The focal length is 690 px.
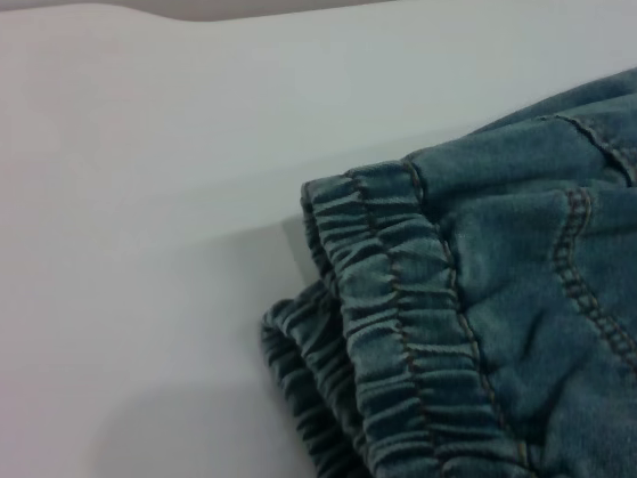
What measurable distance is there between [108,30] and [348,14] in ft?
0.397

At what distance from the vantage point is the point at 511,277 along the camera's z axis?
229 millimetres

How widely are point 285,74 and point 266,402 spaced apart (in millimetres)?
167

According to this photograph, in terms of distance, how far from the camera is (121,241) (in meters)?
0.265

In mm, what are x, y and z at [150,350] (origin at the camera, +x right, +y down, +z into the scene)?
(-57, 38, 239)

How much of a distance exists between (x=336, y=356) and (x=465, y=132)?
145 millimetres

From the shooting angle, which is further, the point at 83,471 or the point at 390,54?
the point at 390,54

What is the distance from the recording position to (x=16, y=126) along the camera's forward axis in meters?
0.295

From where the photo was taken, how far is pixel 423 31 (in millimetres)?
364

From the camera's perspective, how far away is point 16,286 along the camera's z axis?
249mm

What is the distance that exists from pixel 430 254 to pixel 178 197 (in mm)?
112

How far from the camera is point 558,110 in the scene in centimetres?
32.3

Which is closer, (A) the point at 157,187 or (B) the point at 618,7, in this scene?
(A) the point at 157,187

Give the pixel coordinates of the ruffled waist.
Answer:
(411, 346)

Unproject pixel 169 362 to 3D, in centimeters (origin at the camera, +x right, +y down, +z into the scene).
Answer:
(-5.1, 4.2, 23.7)

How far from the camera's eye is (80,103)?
30.7 centimetres

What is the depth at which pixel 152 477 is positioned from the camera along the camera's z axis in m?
0.214

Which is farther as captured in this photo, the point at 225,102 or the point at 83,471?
the point at 225,102
